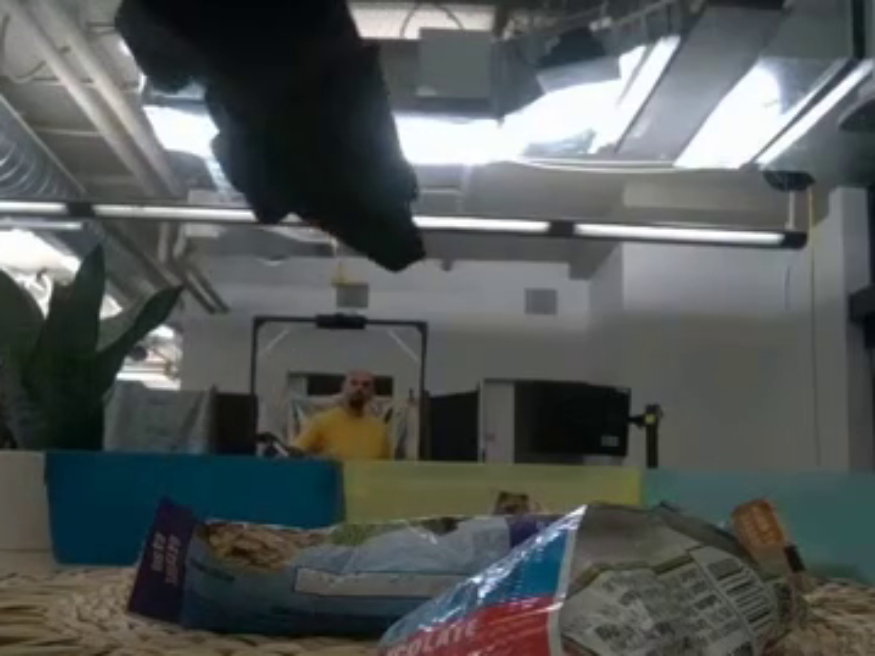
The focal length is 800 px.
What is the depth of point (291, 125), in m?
0.184
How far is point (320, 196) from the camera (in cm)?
22.5
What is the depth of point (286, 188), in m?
0.228
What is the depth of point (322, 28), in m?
0.186
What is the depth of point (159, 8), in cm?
17.8
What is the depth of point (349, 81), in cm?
18.5
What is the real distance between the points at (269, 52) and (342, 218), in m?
0.048
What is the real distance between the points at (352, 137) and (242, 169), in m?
0.065
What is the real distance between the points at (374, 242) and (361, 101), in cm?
4.1
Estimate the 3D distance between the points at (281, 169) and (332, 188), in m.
0.018
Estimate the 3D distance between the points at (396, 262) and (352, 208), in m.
0.021
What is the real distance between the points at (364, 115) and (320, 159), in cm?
1.4
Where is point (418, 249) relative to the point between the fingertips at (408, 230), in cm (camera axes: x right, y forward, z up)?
0.3, 1.3, -0.2
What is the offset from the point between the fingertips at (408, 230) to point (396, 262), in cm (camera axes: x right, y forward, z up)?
-0.3, 1.3, -0.5
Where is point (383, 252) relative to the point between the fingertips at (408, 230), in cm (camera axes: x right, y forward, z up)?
-0.7, 1.4, -0.2
